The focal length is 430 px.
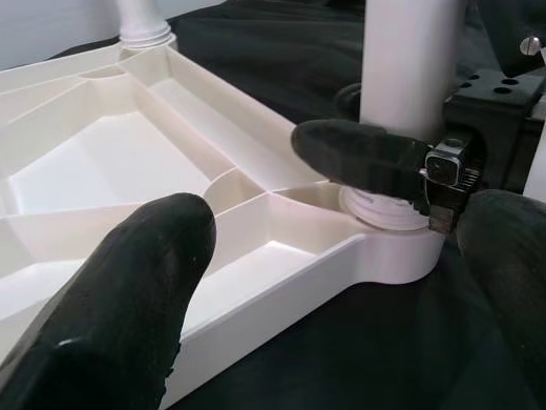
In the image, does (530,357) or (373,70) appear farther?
(373,70)

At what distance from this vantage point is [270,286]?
0.574ft

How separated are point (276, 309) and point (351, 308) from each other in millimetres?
44

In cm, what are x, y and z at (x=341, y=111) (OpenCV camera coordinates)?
(3.4, -4.5, 20.7)

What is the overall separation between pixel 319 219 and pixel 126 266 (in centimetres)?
14.8

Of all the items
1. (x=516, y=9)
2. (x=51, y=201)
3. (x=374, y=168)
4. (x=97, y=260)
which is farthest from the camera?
(x=51, y=201)

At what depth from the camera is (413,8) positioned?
0.147 metres

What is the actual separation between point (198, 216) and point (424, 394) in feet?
0.436

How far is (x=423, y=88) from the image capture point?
0.529 feet

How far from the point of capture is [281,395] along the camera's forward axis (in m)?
0.180

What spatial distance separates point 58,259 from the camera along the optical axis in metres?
0.221

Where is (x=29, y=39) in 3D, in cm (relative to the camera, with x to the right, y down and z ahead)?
(-26.2, -17.9, 47.0)

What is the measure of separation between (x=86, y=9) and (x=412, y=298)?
0.485 m

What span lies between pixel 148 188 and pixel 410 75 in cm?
16.8

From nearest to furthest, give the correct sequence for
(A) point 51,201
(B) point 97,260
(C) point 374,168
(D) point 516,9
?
(B) point 97,260
(D) point 516,9
(C) point 374,168
(A) point 51,201

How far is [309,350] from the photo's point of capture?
19.5 centimetres

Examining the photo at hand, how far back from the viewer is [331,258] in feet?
0.630

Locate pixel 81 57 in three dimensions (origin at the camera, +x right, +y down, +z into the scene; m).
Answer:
(-0.151, -0.117, 0.343)

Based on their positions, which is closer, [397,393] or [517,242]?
[517,242]

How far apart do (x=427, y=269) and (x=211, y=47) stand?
0.323m

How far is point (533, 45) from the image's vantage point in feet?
0.386

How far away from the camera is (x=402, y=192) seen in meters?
0.167

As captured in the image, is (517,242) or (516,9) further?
(516,9)
